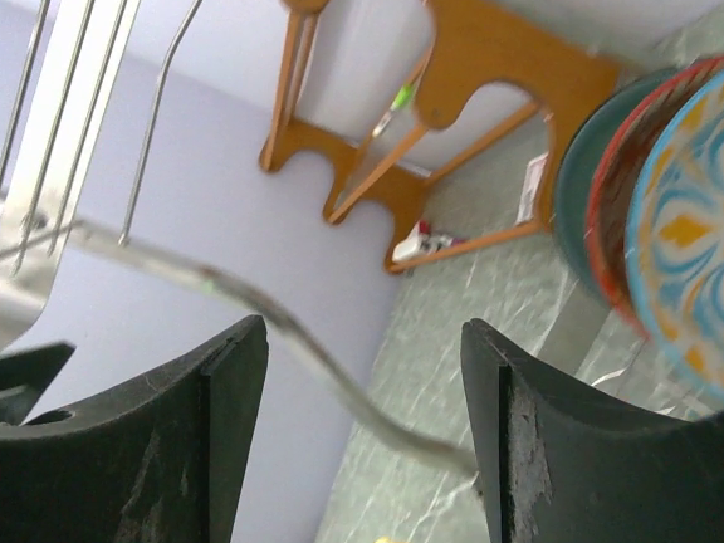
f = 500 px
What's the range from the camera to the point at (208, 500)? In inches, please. 3.9 in
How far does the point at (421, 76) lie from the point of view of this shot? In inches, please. 16.0 in
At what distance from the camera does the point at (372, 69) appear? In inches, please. 25.3 in
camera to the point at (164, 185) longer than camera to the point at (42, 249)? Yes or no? yes
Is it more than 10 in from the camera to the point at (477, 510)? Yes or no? yes
